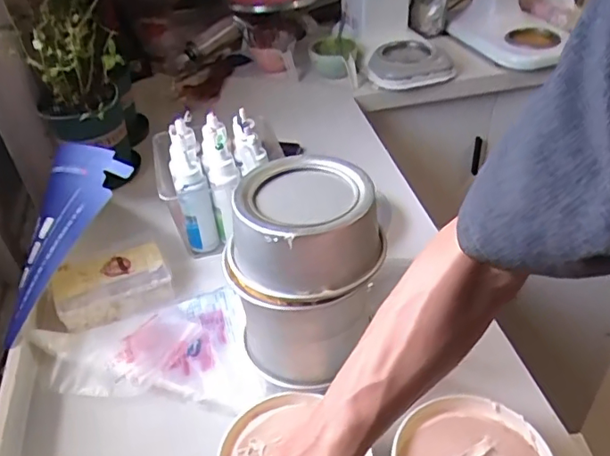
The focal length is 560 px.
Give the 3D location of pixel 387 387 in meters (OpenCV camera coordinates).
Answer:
(0.062, 0.121, 0.424)

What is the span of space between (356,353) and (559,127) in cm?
23.1

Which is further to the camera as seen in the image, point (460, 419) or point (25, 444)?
point (25, 444)

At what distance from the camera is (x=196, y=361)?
2.420 feet

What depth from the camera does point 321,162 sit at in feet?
1.949

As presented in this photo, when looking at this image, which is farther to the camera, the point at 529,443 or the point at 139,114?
the point at 139,114

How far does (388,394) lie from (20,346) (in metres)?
0.544

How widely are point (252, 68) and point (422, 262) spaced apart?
1.267 m

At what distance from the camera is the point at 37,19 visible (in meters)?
0.912

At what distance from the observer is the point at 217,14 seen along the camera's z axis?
1539 millimetres

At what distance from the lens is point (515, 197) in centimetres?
34.3

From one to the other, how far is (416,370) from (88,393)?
0.475 metres

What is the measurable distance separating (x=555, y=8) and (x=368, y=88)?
0.588 m

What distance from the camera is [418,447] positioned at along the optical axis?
0.596 meters

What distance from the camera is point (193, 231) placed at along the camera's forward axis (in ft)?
3.011

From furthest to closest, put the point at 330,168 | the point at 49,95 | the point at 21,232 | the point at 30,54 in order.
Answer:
the point at 21,232 > the point at 49,95 > the point at 30,54 > the point at 330,168

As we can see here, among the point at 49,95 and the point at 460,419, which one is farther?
the point at 49,95

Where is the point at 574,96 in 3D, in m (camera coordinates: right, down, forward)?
(0.145, -0.071, 0.302)

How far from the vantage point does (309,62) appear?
4.800 feet

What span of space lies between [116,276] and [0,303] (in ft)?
1.462

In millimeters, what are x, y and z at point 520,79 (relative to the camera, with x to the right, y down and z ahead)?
(564, -389, 1471)

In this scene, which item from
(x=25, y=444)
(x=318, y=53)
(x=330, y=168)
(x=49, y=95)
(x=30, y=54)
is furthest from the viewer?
(x=318, y=53)

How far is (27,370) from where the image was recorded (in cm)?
73.2
